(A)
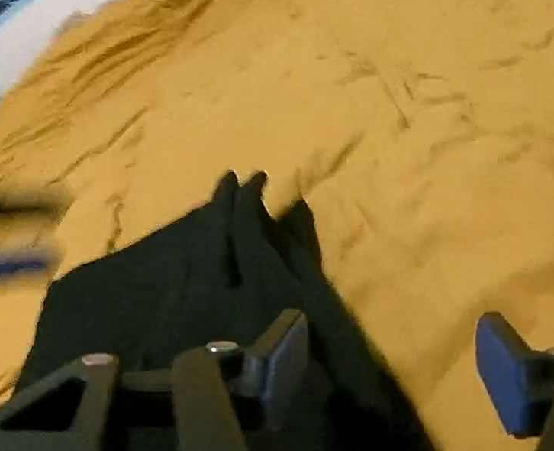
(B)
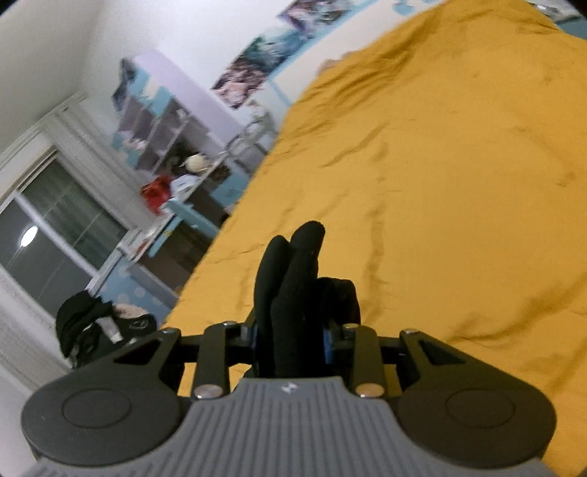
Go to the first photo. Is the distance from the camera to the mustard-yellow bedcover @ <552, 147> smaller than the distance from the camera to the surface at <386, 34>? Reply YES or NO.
YES
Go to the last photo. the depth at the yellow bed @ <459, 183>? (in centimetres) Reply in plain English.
Close to 40 centimetres.
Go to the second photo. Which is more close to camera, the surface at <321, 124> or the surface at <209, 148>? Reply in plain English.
It looks like the surface at <321, 124> is nearer.
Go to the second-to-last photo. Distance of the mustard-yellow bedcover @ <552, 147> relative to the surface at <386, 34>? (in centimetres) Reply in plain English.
I get 41 centimetres.
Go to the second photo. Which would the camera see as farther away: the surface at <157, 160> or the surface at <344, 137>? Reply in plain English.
The surface at <157, 160>, I'd say.
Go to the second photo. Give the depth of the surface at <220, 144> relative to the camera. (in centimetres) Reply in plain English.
I'd say 223 centimetres.
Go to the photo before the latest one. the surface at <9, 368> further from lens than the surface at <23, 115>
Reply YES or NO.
NO
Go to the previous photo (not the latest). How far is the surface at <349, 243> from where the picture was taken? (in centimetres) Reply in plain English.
Roughly 38 centimetres.
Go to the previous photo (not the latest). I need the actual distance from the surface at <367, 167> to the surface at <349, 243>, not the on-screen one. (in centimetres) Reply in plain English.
Straight line: 8 centimetres.
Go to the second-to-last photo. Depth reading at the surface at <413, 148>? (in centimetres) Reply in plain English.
It's roughly 42 centimetres from the lens.
